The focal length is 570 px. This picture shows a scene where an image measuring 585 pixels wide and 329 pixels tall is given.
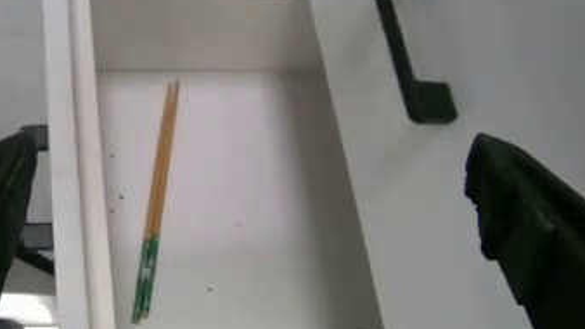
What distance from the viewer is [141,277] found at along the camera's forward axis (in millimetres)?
474

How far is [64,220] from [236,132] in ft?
0.840

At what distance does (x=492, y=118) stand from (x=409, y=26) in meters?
0.078

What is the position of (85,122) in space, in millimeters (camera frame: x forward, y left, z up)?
(378, 146, 29)

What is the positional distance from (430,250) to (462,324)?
0.041 m

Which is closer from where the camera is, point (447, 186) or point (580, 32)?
point (580, 32)

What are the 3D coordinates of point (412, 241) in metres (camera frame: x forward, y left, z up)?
(0.324, -0.065, -0.043)

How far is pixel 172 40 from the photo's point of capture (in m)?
0.501

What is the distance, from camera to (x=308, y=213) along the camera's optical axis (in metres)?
0.548

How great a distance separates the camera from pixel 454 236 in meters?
0.293

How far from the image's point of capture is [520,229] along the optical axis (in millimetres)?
108

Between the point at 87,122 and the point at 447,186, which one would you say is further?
the point at 87,122

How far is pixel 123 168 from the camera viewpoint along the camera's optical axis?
1.665 feet

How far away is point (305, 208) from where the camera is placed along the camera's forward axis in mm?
548

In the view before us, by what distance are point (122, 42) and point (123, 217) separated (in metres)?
0.158

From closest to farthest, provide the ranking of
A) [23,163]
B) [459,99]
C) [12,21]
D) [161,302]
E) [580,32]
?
1. [23,163]
2. [580,32]
3. [459,99]
4. [161,302]
5. [12,21]

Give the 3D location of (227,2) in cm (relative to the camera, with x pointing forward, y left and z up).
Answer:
(46.5, 5.6, 13.4)

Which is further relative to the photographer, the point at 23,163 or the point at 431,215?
the point at 431,215

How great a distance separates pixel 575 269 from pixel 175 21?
0.430 meters

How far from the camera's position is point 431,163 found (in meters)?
0.307

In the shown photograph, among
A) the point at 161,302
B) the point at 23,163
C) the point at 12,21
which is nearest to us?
the point at 23,163

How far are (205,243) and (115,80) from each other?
18.2 centimetres

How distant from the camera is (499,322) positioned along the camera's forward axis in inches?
10.57
